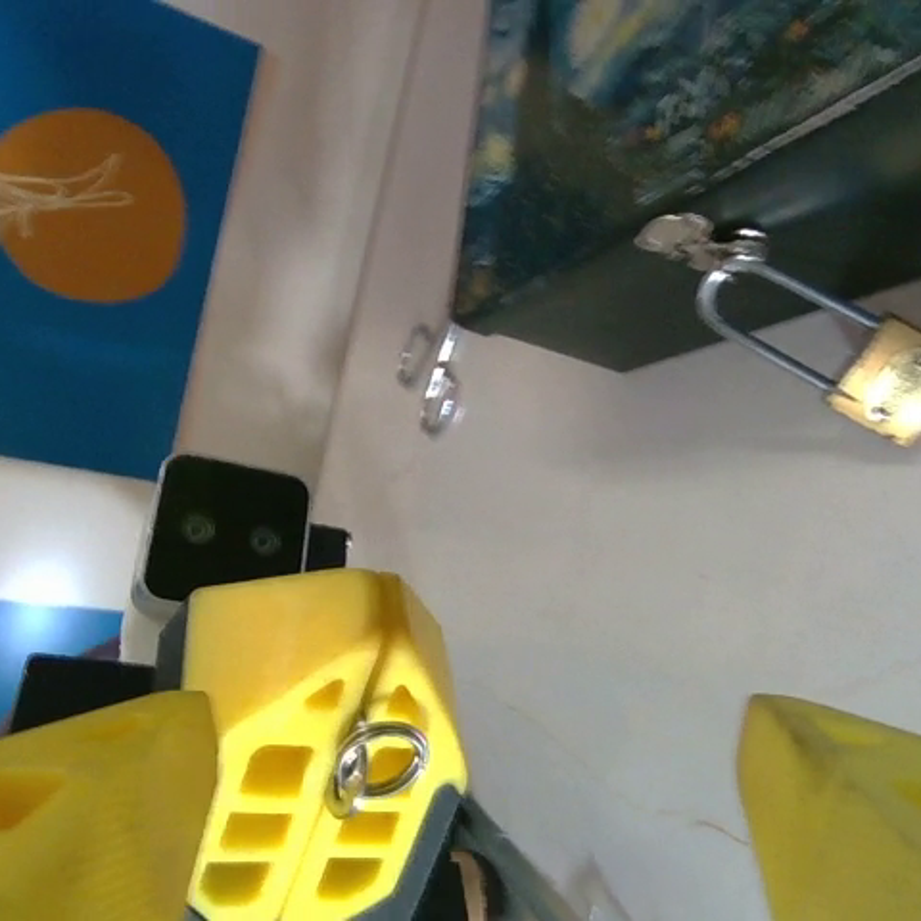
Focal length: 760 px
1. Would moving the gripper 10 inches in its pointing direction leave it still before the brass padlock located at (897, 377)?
no
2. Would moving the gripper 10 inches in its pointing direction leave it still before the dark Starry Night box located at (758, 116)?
no
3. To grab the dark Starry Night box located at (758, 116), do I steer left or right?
right
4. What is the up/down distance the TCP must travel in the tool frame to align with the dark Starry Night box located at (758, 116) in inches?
up by 2.6 inches
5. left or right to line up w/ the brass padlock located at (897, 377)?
right
